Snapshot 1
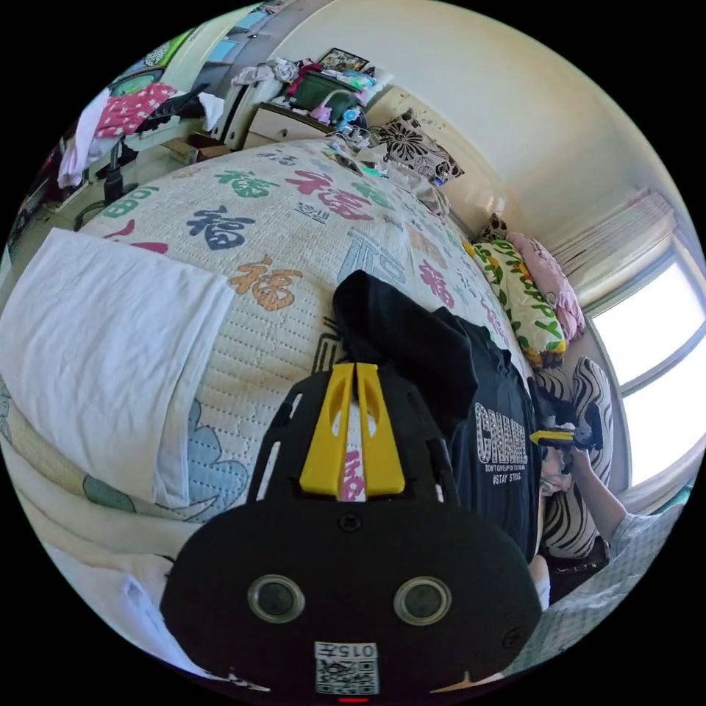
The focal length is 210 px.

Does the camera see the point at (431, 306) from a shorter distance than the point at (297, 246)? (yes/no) no
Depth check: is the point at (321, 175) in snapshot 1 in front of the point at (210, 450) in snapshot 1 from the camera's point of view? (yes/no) no
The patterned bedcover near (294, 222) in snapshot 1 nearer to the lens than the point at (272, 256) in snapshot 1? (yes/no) no
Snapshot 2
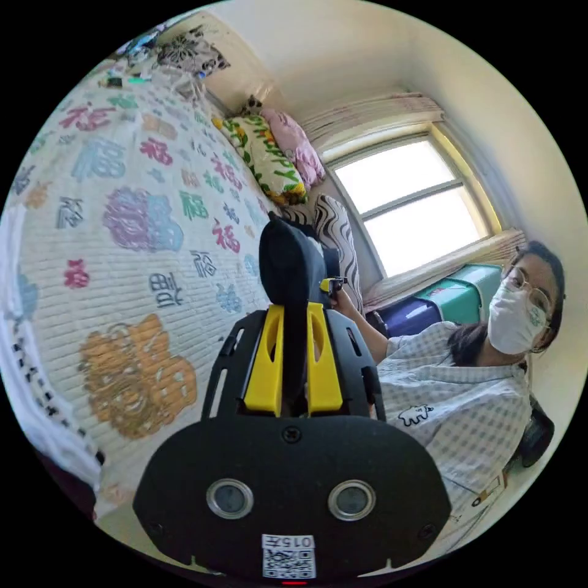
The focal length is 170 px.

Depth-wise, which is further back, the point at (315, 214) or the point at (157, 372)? point at (315, 214)
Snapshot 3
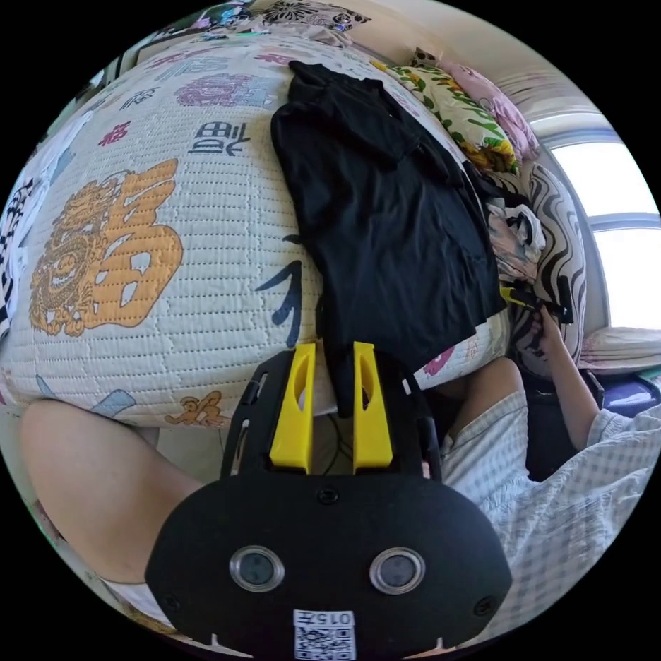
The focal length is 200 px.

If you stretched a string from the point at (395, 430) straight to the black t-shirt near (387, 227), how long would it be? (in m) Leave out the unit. 0.255
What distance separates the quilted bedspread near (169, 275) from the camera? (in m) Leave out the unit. 0.132
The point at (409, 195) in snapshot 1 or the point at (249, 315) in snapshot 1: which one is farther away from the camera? point at (409, 195) in snapshot 1
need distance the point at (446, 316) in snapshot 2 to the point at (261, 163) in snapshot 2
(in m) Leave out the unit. 1.752
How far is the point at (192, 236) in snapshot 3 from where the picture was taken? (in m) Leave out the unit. 0.141
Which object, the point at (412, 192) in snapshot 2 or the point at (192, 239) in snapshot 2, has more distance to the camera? point at (412, 192) in snapshot 2
